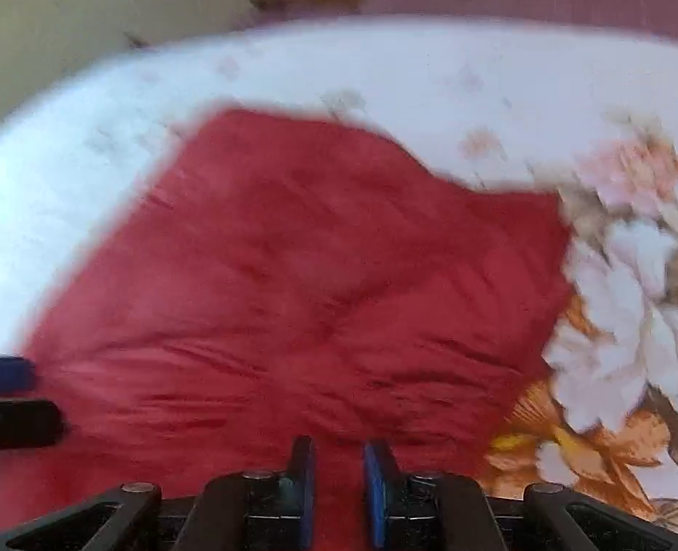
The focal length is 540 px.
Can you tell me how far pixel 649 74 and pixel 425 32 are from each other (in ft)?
0.838

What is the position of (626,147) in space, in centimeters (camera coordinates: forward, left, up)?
(36.5, -21.4, 10.0)

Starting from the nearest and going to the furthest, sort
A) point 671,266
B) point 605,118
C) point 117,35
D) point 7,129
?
point 671,266
point 605,118
point 7,129
point 117,35

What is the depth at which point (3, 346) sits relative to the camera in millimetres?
327

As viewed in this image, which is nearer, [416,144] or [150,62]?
[416,144]

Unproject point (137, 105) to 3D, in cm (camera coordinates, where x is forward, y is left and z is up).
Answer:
(60.1, 23.7, 20.5)

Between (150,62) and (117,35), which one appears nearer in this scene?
(150,62)

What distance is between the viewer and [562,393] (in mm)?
232

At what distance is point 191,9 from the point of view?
57.88 inches

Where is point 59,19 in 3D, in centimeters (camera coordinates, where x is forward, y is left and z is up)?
(108.8, 65.8, 62.3)

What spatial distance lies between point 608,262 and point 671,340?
6.2cm

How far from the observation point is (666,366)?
0.757ft

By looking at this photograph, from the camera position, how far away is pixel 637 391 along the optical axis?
22.5 centimetres

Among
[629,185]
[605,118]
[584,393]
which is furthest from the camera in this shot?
[605,118]

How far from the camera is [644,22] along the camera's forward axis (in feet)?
4.061

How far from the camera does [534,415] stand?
8.87 inches

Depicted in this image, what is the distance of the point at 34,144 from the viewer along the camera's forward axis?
0.610 meters

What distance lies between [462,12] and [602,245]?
1.477 meters

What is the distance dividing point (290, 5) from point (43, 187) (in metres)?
1.475

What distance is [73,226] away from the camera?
0.426 metres

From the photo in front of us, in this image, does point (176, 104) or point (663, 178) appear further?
point (176, 104)

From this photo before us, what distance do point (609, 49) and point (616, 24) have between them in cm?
99.0

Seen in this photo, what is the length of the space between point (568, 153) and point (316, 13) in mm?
1531
